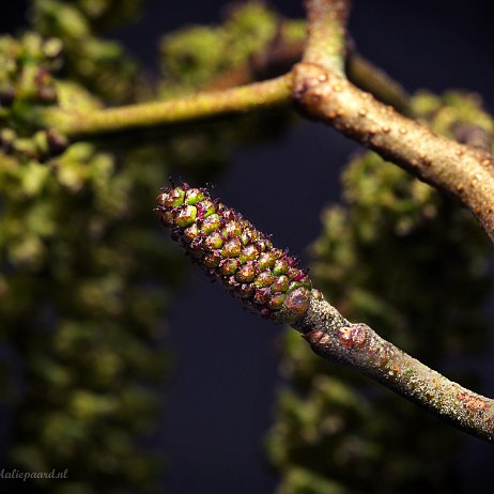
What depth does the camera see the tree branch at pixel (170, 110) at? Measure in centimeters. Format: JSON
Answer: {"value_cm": 8.2}
